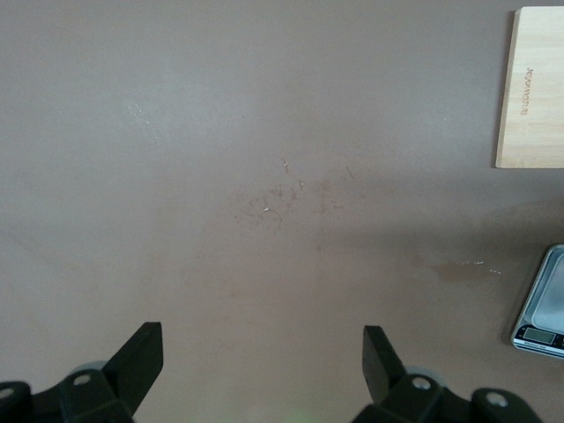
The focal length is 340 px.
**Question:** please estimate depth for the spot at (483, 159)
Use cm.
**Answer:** 56.8 cm

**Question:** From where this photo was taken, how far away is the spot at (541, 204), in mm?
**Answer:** 583 mm

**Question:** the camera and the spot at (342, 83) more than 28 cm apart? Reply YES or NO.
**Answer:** YES

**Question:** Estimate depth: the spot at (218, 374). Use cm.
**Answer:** 65.6 cm

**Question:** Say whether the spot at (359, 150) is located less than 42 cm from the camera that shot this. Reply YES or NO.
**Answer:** NO

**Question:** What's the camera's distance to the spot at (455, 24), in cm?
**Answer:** 52.7 cm

